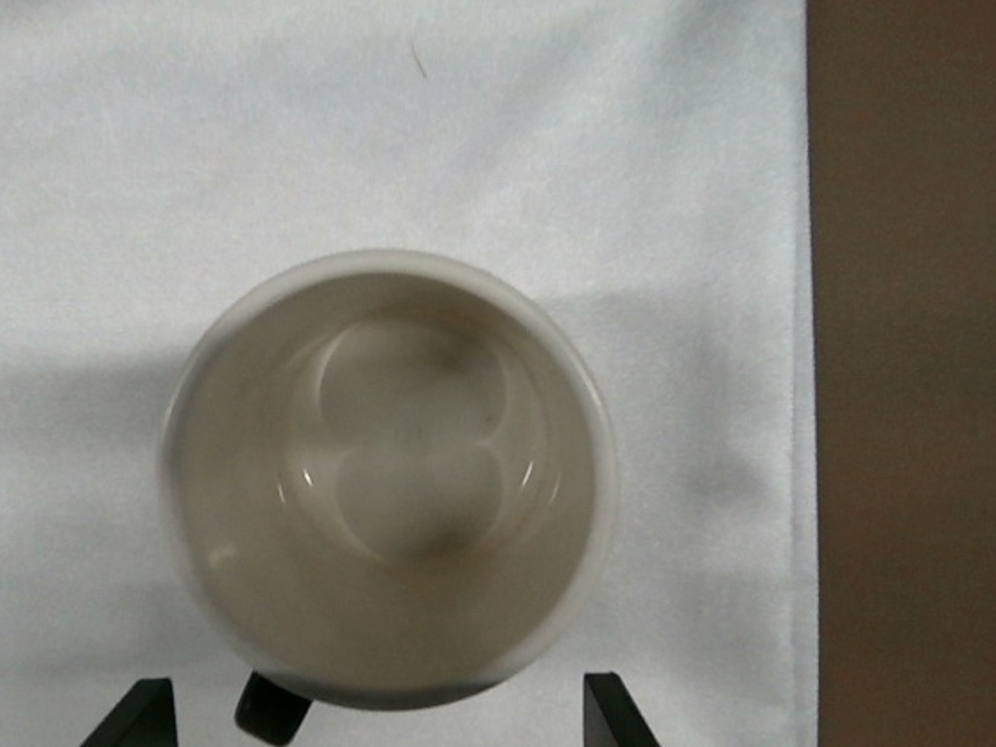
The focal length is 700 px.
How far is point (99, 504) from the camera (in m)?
0.23
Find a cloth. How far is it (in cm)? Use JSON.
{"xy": [83, 174], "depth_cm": 22.5}
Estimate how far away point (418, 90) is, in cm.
21.4
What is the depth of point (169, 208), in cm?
22.3
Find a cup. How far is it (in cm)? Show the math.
Location: (389, 452)
Opposite edges: (327, 257), (454, 699)
Apparent size = sqrt((454 - 327)**2 + (699 - 257)**2) = 460 px
True size ~ 13.3 cm
Depth = focal length * true size / apparent size = 700 * 13.3 / 460 = 20.2 cm
